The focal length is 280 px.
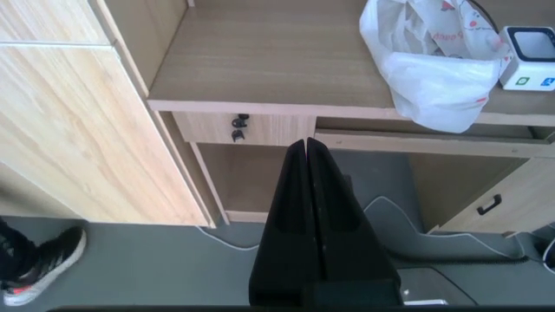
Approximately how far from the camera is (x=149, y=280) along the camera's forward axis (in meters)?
1.05

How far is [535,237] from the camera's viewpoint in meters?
1.13

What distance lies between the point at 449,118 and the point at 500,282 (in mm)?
899

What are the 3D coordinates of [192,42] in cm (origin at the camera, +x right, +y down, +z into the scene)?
(-18.3, -26.9, 64.3)

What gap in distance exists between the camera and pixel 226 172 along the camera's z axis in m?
1.05

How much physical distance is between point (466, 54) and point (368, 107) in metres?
0.25

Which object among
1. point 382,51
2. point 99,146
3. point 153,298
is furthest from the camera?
point 153,298

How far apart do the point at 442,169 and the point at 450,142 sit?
468 mm

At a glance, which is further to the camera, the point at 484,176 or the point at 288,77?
the point at 484,176

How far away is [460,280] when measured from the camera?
103.5 cm

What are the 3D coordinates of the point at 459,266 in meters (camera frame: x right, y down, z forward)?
(0.680, 0.384, 1.062)

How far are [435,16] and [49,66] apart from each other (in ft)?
2.51

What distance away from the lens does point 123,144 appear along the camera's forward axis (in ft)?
2.20

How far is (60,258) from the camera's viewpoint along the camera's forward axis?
3.470 ft

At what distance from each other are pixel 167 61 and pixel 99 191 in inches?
19.66

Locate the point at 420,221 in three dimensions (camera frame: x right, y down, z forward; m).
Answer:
(0.578, 0.235, 1.150)

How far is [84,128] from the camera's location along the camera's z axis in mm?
628

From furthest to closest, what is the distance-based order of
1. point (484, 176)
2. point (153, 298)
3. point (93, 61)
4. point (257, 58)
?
point (153, 298) > point (484, 176) > point (257, 58) > point (93, 61)

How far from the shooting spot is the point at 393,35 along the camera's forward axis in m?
0.63

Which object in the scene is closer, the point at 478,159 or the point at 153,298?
the point at 478,159

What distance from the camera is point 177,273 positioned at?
105.9cm

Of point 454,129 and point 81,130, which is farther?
point 81,130

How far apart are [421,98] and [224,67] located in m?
0.38
